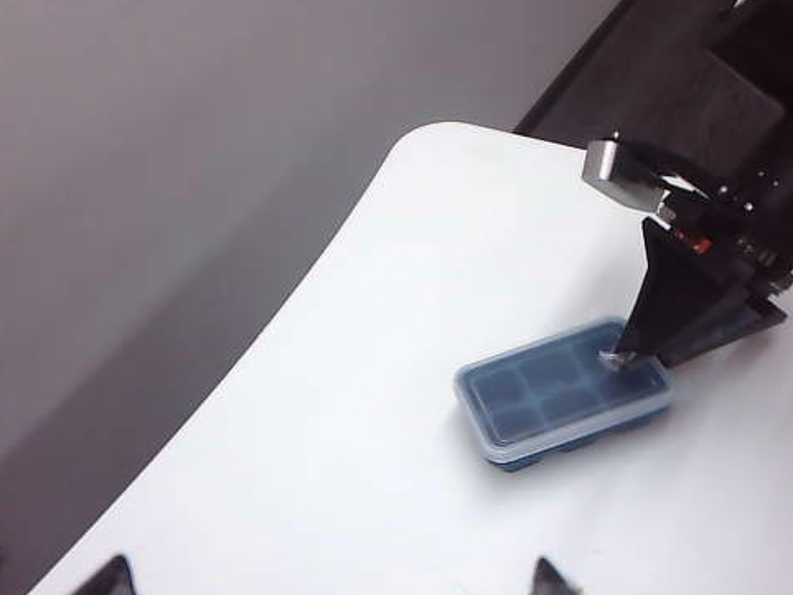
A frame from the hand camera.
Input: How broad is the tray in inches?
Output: 2.5 in
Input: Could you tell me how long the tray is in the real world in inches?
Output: 4.0 in
